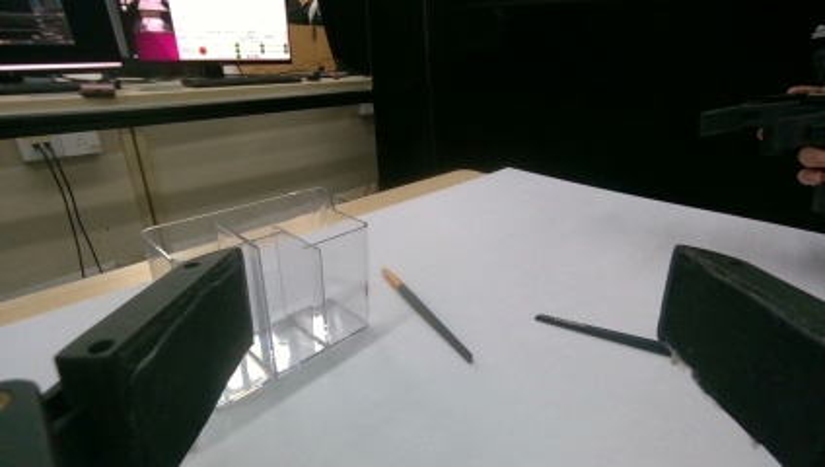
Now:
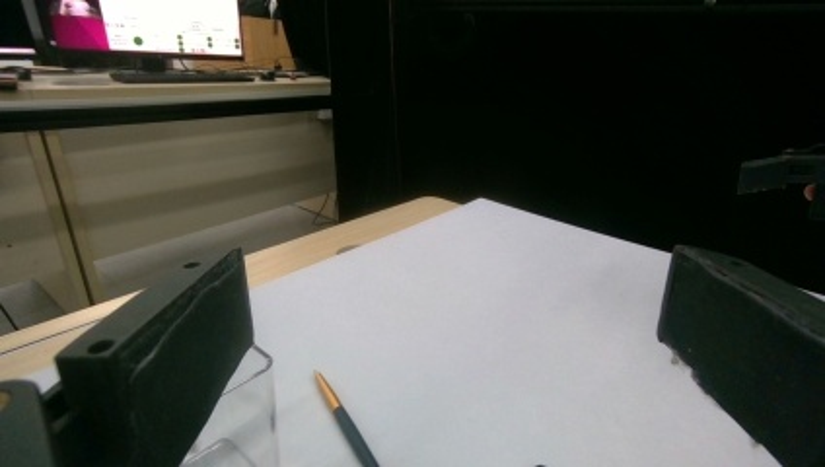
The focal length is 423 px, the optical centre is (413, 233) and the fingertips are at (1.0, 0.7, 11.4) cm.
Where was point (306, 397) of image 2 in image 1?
[379, 283]
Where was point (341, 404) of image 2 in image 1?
[403, 283]
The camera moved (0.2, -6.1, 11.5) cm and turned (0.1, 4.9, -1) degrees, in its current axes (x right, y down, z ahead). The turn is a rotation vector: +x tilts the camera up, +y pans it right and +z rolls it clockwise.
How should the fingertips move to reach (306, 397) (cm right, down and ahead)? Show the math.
Match in image 1: (379, 283)
Lens distortion: small
With the camera's turn undone = (379, 283) rotated by (-0.1, -4.9, 1) degrees = (341, 283)
Disparity in y = 283 - 397 = -114 px
Pixels from centre = 283 - 233 = 50 px
Depth = (focal length · move down - pixels from centre · move ahead) / disparity = (423 · (-6.1) - 50 · 11.5) / (-114) = (-2580.3 - 575) / (-114) = -3155.3 / (-114) = 27.7 cm
Right of the camera = (x - centre x) · depth / focal length = (306 - 413) · 27.7 / 423 = -7.0 cm
Down from the camera = (y - centre y) · depth / focal length = (397 - 233) · 27.7 / 423 = 10.7 cm
Offset = (right, down, depth) - fingertips = (-7.0, 10.7, 27.7) - (1.0, 0.7, 11.4) = (-8.0, 10.0, 16.3) cm
Would the fingertips close on that exact spot? no
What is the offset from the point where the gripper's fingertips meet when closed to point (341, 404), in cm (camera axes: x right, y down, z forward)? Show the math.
Match in image 1: (403, 283)
Lens distortion: small
With the camera's turn undone = (403, 283) rotated by (-0.1, -4.9, 1) degrees = (366, 284)
Disparity in y = 284 - 404 = -120 px
Pixels from centre = 284 - 233 = 51 px
Depth = (focal length · move down - pixels from centre · move ahead) / disparity = (423 · (-6.1) - 51 · 11.5) / (-120) = (-2580.3 - 586.5) / (-120) = -3166.8 / (-120) = 26.4 cm
Right of the camera = (x - centre x) · depth / focal length = (341 - 413) · 26.4 / 423 = -4.5 cm
Down from the camera = (y - centre y) · depth / focal length = (404 - 233) · 26.4 / 423 = 10.7 cm
Offset = (right, down, depth) - fingertips = (-4.5, 10.7, 26.4) - (1.0, 0.7, 11.4) = (-5.5, 10.0, 15.0) cm
Would the fingertips close on that exact spot? no
